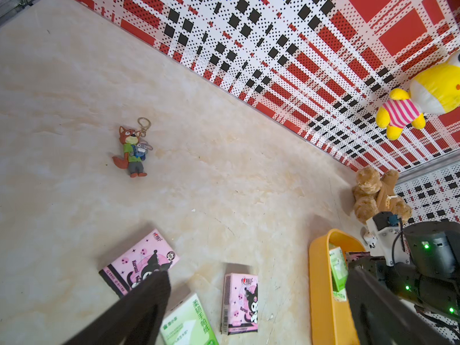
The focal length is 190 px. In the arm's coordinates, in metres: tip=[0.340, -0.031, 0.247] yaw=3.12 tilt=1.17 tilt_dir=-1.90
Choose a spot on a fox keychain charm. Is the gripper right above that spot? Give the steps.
Fox keychain charm: at (134, 147)
Spot straight below the gripper: (152, 299)
Gap right in the picture: about -0.083 m
Gap up in the picture: about 0.185 m
Picture right, in the arm's axes = (cos(yaw), sin(yaw)) = (cos(3.12), sin(3.12)) = (-1.000, 0.022)
Picture up, in the arm's axes = (-sin(yaw), cos(yaw)) = (-0.022, -1.000)
Move = gap right * picture right + gap up * picture up = -0.083 * (-1.000, 0.022) + 0.185 * (-0.022, -1.000) = (0.079, -0.187) m
Goal = tip + move = (0.340, -0.031) + (0.079, -0.187) = (0.419, -0.218) m
Distance to move = sqrt(0.079^2 + (-0.187)^2) = 0.203 m
Lined up (within 0.02 m)? 0.203 >= 0.02, so no
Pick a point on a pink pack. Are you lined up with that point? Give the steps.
Pink pack: at (151, 254)
Spot straight below the gripper: (152, 299)
Gap right in the picture: about -0.019 m
Gap up in the picture: about 0.045 m
Picture right, in the arm's axes = (cos(yaw), sin(yaw)) = (cos(3.12), sin(3.12)) = (-1.000, 0.022)
Picture up, in the arm's axes = (-sin(yaw), cos(yaw)) = (-0.022, -1.000)
Move = gap right * picture right + gap up * picture up = -0.019 * (-1.000, 0.022) + 0.045 * (-0.022, -1.000) = (0.018, -0.045) m
Goal = tip + move = (0.340, -0.031) + (0.018, -0.045) = (0.358, -0.076) m
Distance to move = sqrt(0.018^2 + (-0.045)^2) = 0.048 m
Lined up (within 0.02 m)? 0.048 >= 0.02, so no
